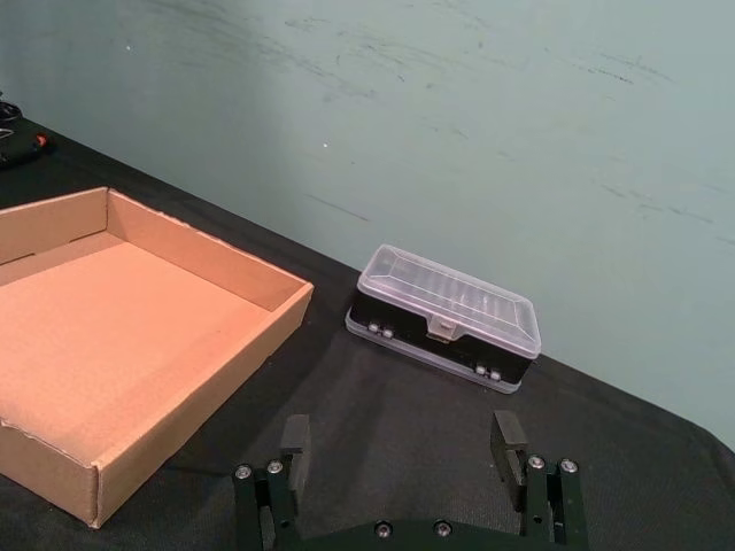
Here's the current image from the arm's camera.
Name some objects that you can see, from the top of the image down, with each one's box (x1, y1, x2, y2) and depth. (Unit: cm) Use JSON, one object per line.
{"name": "brown cardboard box", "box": [0, 188, 312, 527], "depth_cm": 30.2}
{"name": "clear lidded plastic box", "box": [357, 245, 541, 359], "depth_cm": 37.6}

